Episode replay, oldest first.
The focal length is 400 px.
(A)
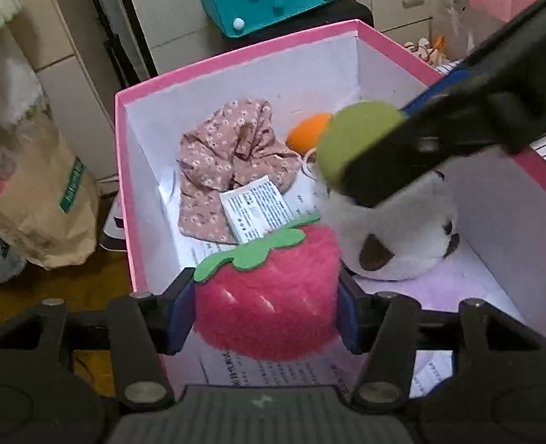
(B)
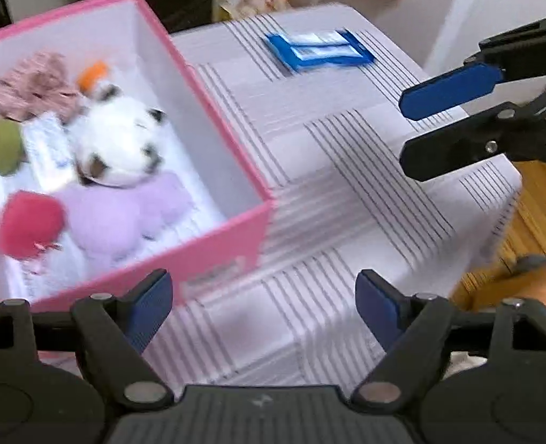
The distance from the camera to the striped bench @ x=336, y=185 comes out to 15.4 inches.
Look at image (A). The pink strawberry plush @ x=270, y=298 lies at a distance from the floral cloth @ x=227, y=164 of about 6.7 inches.
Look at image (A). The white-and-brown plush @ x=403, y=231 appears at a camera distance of 7.9 inches.
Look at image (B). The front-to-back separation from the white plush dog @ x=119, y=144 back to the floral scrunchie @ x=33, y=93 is 2.3 inches.
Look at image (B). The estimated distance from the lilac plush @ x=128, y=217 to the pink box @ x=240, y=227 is 4.3 inches.
